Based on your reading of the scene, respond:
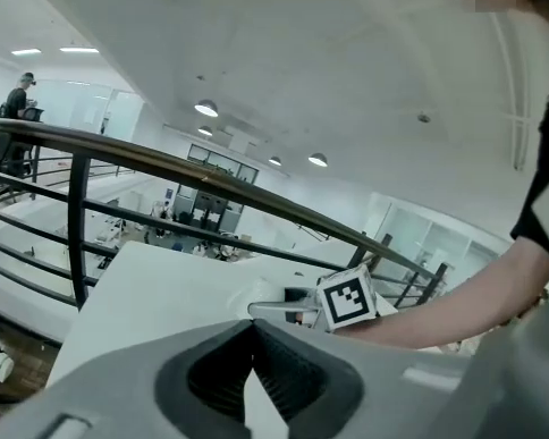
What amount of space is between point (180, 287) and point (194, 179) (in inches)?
13.68

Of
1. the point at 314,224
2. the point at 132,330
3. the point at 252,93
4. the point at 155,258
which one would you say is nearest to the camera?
the point at 132,330

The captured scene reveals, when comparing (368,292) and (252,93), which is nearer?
(368,292)

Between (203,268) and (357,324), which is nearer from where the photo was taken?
(357,324)

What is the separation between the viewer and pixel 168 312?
0.825 feet

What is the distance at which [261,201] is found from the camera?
63.7cm

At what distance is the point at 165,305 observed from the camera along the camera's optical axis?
0.855 ft

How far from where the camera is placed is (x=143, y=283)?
0.922ft

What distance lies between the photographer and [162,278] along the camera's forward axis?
0.326m

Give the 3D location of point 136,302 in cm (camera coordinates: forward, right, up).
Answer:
(23.0, -25.0, -14.8)

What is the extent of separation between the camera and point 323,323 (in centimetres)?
23.4

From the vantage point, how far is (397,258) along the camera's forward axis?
1.307m

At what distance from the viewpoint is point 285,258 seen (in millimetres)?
816

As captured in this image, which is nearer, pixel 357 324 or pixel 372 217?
pixel 357 324

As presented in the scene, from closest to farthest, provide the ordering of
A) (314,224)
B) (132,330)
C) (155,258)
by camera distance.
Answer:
(132,330), (155,258), (314,224)

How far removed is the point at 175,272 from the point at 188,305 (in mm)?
114

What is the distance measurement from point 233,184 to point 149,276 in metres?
0.393

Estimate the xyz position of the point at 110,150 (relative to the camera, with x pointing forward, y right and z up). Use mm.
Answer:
(380, -495, 234)

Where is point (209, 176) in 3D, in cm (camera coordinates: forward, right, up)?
(53.9, -21.3, 14.7)

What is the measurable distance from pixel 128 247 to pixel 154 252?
0.237ft

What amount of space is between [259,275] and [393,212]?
5910 mm

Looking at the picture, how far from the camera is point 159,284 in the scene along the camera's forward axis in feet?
0.997

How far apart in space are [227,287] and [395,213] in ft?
19.972
